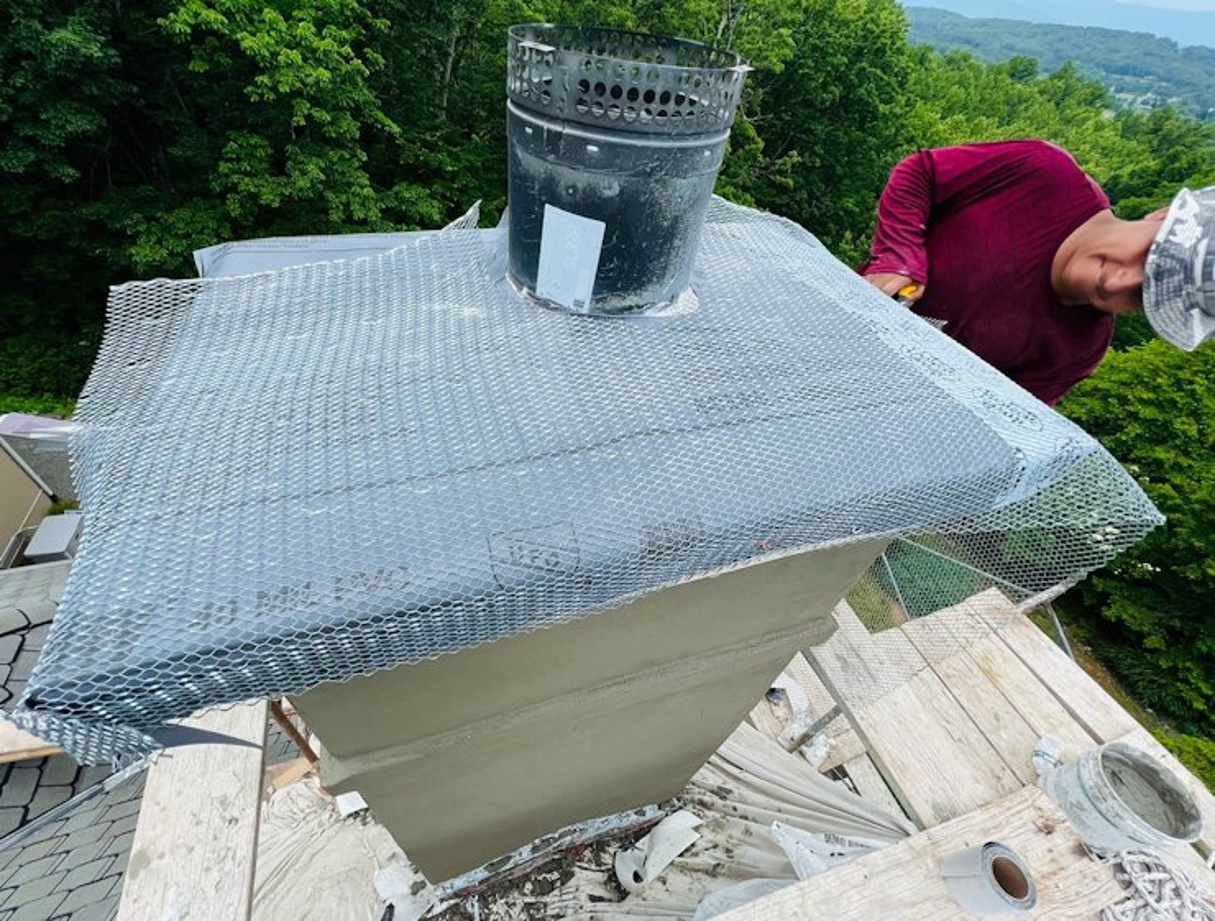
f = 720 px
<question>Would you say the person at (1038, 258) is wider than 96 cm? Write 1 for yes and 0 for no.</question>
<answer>0</answer>
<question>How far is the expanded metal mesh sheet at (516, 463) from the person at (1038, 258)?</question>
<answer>The straight-line distance between the expanded metal mesh sheet at (516, 463) and the person at (1038, 258) is 123 cm.</answer>
